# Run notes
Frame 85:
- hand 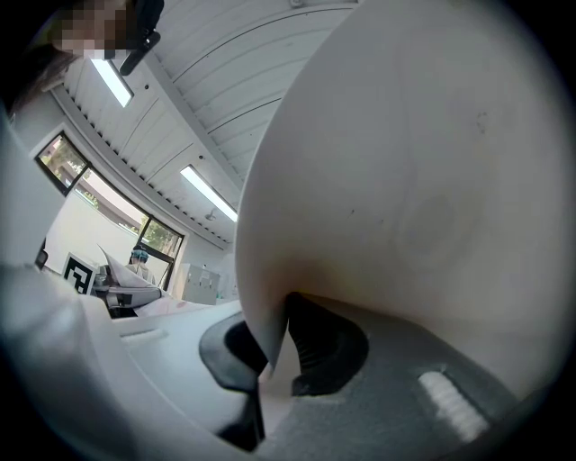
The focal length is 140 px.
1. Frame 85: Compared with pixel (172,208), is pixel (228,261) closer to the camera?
No.
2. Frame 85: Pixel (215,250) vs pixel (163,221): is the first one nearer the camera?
No.
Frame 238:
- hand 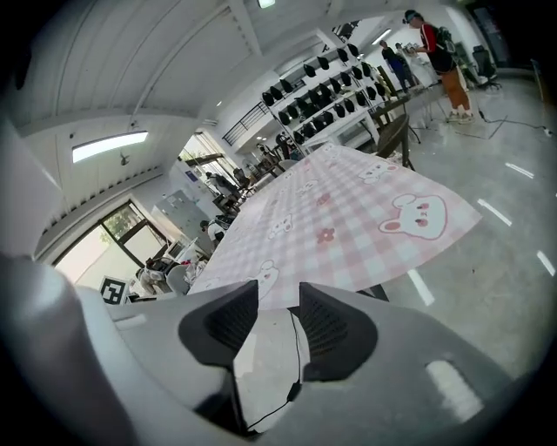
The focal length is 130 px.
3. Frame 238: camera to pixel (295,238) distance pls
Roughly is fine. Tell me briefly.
The distance from the camera to pixel (295,238) is 0.3m.
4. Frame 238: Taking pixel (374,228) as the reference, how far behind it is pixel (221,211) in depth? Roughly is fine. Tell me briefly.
Taking pixel (374,228) as the reference, pixel (221,211) is farther away by 3.7m.
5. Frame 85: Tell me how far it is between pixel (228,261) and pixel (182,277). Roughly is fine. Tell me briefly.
Pixel (182,277) lies at a distance from pixel (228,261) of about 1.7m.
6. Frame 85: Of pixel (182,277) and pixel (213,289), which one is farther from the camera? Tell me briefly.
From the camera's viewpoint, the farther of pixel (213,289) and pixel (182,277) is pixel (213,289).
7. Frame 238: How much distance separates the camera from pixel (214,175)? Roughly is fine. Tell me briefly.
Along the camera's viewing axis, pixel (214,175) is 3.8m out.
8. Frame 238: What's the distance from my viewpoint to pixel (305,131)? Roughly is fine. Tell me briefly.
The z-distance from the camera to pixel (305,131) is 1.9m.
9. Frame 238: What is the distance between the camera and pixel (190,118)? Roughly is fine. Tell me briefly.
Along the camera's viewing axis, pixel (190,118) is 2.0m out.
